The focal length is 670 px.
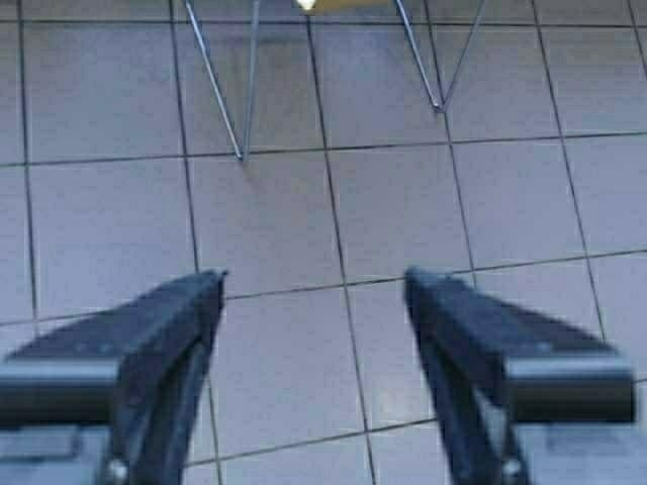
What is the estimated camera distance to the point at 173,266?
1.222 meters

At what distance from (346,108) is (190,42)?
32.6cm

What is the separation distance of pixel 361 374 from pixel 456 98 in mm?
616

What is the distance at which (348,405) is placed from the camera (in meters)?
1.253

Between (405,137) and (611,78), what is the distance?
54.3cm

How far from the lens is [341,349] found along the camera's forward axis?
4.156 feet

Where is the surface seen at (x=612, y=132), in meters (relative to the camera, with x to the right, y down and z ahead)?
(0.652, -0.289, 1.519)

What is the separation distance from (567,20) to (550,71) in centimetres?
14.0

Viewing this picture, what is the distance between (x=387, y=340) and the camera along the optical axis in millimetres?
1295

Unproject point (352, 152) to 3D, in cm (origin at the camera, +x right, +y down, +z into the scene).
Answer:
(5.8, -21.6, 134.0)

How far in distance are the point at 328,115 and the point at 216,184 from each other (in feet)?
0.874

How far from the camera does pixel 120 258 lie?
1.222m

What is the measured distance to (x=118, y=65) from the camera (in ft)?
4.137

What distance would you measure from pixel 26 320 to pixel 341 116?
2.294 ft

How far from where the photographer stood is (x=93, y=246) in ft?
3.987

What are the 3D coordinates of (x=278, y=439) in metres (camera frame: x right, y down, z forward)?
(-0.080, 0.321, 1.210)

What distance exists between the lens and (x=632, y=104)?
1.546 m

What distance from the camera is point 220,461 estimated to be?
117.8cm
